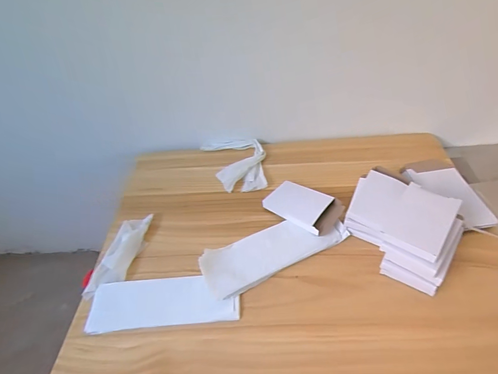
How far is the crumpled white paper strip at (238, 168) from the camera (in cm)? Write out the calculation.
Endpoints: (200, 149), (264, 149)
True size ≈ 15.7 cm
Apparent size = 264 - 200 = 64 px
Focal length ≈ 300 px
Depth = focal length × true size / apparent size = 300 × 15.7 / 64 = 73.6 cm
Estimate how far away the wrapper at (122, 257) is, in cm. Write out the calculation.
Endpoints: (153, 214), (85, 299)
True size ≈ 21.3 cm
Apparent size = √((153 - 85)² + (299 - 214)²) = 109 px
Depth = focal length × true size / apparent size = 300 × 21.3 / 109 = 58.6 cm
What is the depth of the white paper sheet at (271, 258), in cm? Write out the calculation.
Endpoints: (203, 278), (343, 226)
True size ≈ 27.9 cm
Apparent size = √((343 - 203)² + (278 - 226)²) = 149 px
Depth = focal length × true size / apparent size = 300 × 27.9 / 149 = 56.2 cm
